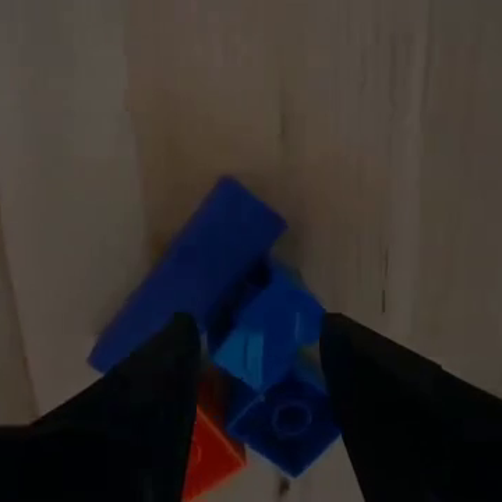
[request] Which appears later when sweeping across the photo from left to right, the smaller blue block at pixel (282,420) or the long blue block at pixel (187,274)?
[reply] the smaller blue block
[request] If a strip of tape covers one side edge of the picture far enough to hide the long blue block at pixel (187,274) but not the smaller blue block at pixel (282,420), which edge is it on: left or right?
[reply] left
